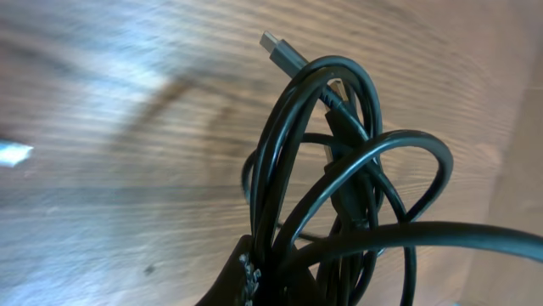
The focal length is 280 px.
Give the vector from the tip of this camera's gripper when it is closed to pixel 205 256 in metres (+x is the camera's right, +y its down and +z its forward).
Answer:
(-0.049, 0.044, 0.113)

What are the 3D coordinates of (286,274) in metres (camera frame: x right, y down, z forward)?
(0.004, 0.034, 0.077)

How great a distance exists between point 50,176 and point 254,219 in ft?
0.384

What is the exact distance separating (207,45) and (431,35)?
0.990 feet

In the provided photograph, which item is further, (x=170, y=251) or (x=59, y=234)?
(x=170, y=251)

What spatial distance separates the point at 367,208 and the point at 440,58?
0.340 meters

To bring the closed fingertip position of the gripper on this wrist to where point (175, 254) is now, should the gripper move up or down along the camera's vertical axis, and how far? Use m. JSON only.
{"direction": "down", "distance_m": 0.037}

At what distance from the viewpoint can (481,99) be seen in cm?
49.8

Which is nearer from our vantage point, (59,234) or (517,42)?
(59,234)

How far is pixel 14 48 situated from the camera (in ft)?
0.398

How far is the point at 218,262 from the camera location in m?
0.217

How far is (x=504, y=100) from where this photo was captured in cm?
58.8

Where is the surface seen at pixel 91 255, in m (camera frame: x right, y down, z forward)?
(-0.106, 0.059, 0.159)

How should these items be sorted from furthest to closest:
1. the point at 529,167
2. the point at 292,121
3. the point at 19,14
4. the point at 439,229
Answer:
the point at 529,167, the point at 19,14, the point at 292,121, the point at 439,229

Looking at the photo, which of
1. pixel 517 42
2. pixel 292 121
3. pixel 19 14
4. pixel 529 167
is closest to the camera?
pixel 292 121

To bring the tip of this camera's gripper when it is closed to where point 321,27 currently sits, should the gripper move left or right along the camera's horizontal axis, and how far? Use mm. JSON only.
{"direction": "right", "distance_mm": 42}

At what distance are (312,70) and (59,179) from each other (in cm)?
13.9

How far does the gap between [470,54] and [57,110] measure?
0.523 meters

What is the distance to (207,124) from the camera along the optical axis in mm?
185

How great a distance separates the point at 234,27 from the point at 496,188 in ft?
2.701

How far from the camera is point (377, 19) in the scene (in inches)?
10.62

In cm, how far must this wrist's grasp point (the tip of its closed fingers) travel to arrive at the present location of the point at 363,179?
5.4

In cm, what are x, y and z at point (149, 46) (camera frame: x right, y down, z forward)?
(-6.9, -6.0, 15.3)

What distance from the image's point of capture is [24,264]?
14.1 cm

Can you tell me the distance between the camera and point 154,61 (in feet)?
0.515

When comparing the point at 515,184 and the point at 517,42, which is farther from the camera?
the point at 515,184

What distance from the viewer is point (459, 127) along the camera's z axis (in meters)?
0.463
